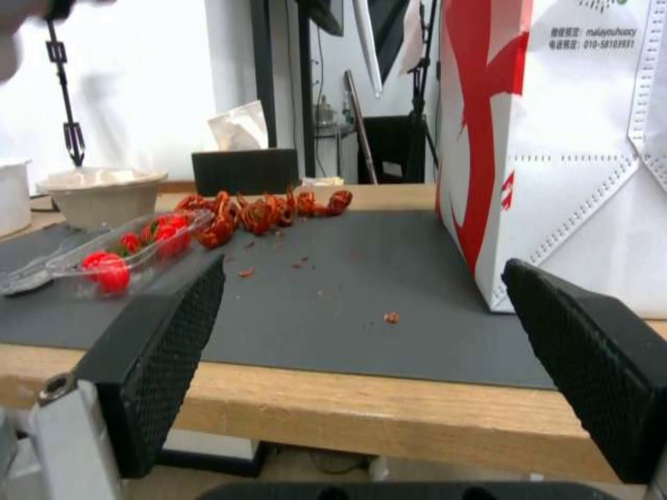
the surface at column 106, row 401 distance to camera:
7 cm
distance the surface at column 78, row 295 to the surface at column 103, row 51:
77 cm
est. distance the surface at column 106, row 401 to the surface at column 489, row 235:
28 cm
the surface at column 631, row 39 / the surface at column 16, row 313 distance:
55 cm
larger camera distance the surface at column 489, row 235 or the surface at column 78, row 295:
the surface at column 78, row 295
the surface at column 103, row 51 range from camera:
88 cm
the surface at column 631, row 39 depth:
23 cm
